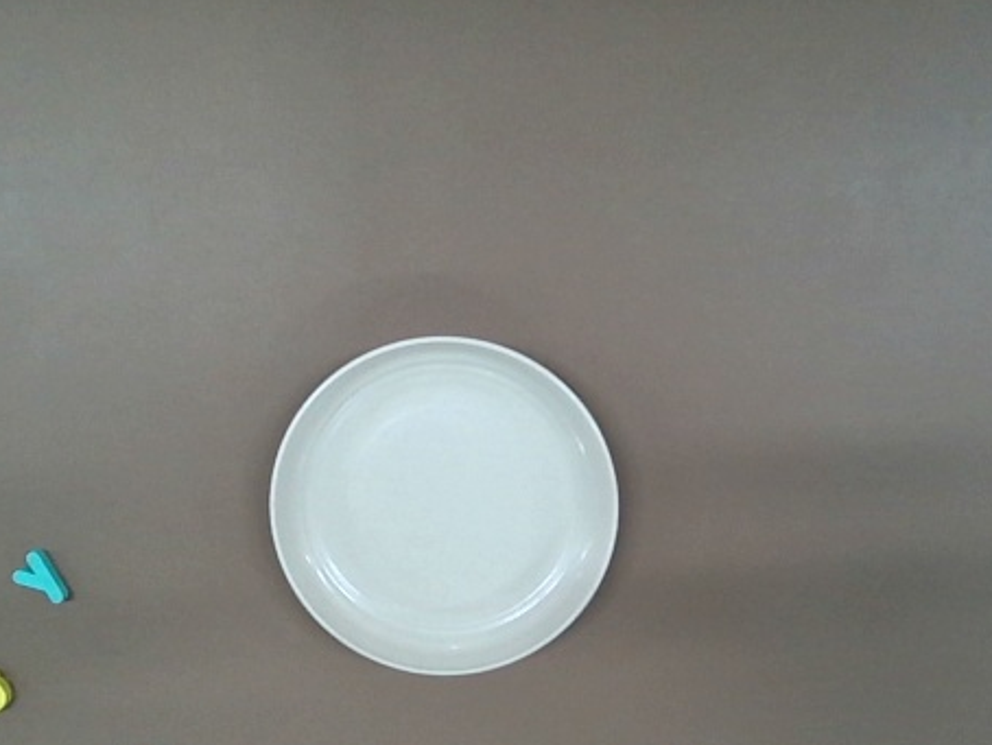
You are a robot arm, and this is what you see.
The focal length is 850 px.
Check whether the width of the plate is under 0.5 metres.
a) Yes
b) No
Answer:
a)
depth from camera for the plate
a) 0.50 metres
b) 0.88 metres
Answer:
a)
